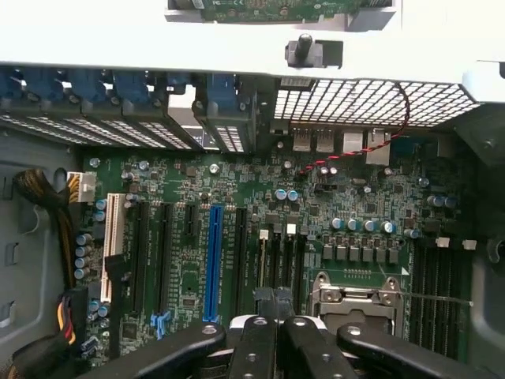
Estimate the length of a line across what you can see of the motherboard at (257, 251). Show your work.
True size ≈ 30.9 cm
Endpoints: (76, 254), (474, 248)
Size in pixels = √((474 − 76)² + (254 − 248)²) = 398 px
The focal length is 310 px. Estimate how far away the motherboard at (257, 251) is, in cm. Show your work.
Depth = focal length × true size ÷ size in pixels = 310 × 30.9 ÷ 398 = 24.1 cm
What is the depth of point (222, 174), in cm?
25.6
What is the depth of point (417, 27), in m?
0.271
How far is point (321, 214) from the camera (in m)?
0.253
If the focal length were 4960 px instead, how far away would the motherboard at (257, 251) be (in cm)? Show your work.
Depth = focal length × true size ÷ size in pixels = 4960 × 30.9 ÷ 398 = 385.1 cm
